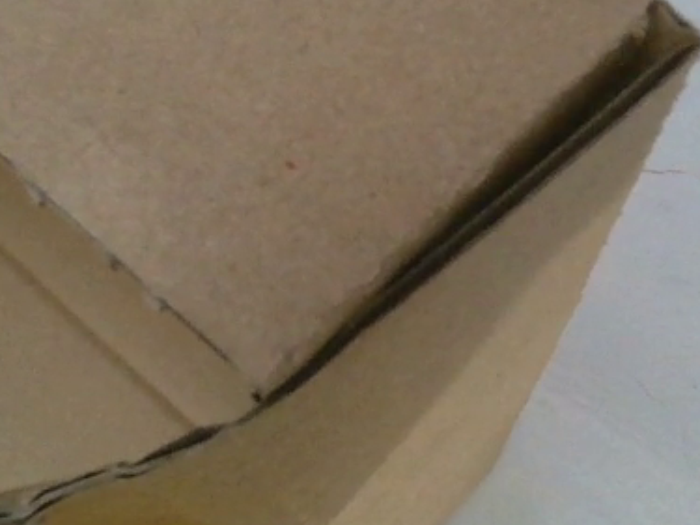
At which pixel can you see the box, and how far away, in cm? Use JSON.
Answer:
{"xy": [245, 154], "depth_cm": 6.5}

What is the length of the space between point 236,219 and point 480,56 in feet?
0.09

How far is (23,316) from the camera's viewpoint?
0.773ft

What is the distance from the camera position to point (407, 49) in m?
0.07

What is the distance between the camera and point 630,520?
188 millimetres

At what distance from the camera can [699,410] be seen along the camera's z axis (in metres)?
0.20

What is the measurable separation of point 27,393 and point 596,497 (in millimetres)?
171

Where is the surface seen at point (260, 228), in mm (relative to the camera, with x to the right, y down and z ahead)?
(-7, -3, 62)

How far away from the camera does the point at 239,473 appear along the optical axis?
69 millimetres

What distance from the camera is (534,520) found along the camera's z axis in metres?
0.19

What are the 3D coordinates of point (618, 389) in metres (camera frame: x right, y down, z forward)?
(0.075, 0.036, 0.201)

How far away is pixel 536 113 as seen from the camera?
0.209ft

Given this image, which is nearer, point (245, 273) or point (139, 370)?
point (245, 273)

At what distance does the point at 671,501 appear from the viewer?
188 millimetres

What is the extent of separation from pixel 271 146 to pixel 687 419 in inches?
6.76

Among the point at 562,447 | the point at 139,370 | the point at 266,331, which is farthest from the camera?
the point at 139,370

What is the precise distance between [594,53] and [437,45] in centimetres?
1.4

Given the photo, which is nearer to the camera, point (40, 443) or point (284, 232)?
point (284, 232)
